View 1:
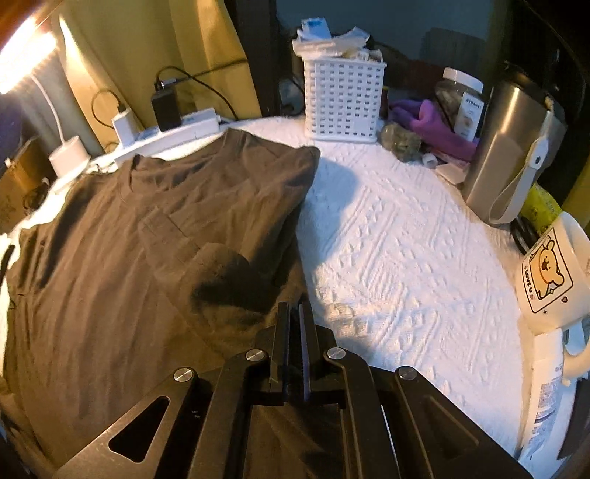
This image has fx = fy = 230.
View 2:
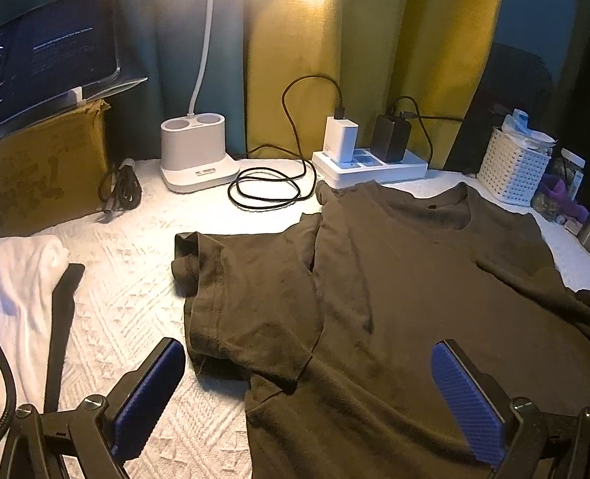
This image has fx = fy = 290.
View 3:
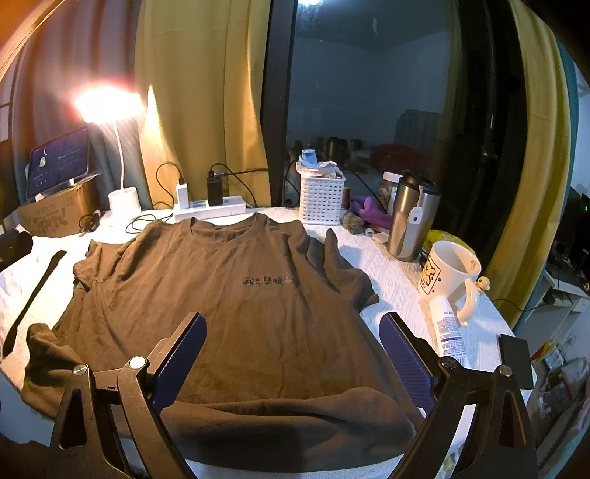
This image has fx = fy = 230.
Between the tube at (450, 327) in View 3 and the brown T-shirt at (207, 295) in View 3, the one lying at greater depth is the brown T-shirt.
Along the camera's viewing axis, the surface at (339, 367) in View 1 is 0.07 meters out.
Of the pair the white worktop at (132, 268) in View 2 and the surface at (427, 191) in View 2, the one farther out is the surface at (427, 191) in View 2.
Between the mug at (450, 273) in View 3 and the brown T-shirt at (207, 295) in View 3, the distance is 0.37 meters.
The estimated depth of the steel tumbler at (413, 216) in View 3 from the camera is 0.35 meters.
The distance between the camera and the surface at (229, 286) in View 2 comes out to 0.20 meters.
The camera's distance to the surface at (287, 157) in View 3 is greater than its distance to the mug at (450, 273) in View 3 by 0.27 meters.
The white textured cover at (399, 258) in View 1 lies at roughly 0.16 meters from the camera.
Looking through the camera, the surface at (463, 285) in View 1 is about 0.14 meters away.
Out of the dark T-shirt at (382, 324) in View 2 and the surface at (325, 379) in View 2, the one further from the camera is the dark T-shirt at (382, 324) in View 2.
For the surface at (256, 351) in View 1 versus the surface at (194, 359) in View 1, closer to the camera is the surface at (256, 351) in View 1.
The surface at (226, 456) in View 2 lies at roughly 0.13 meters from the camera.
